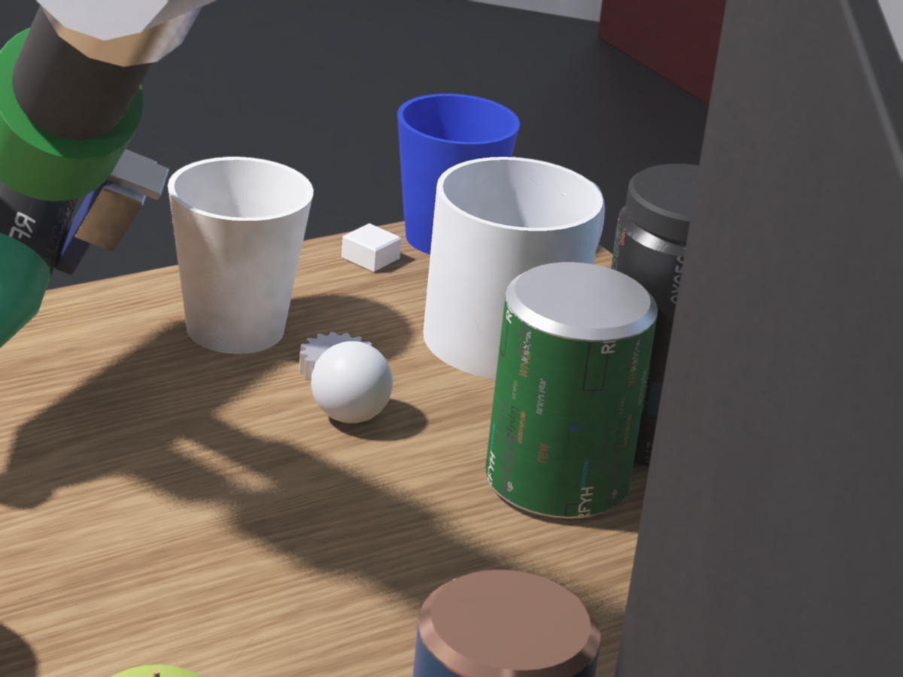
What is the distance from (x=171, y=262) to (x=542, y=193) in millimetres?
1597

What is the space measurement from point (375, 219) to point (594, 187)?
174.8 centimetres

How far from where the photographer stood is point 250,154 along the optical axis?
9.808 ft

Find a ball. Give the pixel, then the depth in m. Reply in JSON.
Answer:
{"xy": [351, 382], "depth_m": 1.016}

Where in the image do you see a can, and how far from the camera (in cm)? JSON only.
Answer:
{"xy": [570, 390], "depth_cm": 94.0}

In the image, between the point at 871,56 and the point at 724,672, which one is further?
the point at 724,672

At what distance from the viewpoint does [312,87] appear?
3233mm

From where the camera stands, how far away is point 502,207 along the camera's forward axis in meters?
1.140

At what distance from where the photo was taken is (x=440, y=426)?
1.047 meters

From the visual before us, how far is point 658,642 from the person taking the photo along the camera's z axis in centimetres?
59.0

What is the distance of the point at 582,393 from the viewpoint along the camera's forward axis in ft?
3.088

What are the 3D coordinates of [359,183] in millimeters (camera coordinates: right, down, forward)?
(-137, -229, 2935)

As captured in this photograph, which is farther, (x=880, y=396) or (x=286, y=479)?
(x=286, y=479)

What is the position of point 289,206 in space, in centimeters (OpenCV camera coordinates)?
(-9.0, -7.4, 110.2)

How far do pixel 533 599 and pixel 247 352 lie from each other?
0.408 m

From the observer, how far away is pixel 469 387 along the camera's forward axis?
108.5 centimetres

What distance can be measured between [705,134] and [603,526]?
1.337 ft

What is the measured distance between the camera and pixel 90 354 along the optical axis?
1.079m

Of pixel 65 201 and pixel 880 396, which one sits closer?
pixel 880 396
